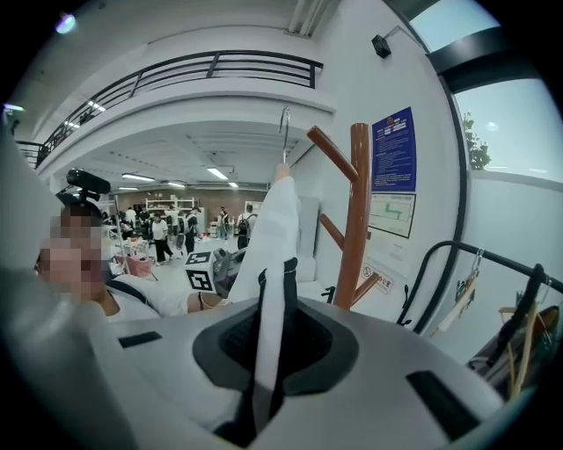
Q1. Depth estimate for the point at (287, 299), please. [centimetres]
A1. About 9.4 cm.

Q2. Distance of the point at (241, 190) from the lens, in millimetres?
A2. About 4927 mm.

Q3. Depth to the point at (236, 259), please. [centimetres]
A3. About 28.9 cm.

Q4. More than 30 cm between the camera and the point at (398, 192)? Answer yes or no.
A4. Yes.

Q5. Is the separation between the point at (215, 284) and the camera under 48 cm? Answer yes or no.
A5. Yes.

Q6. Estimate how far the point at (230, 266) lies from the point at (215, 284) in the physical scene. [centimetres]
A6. About 4.7 cm.

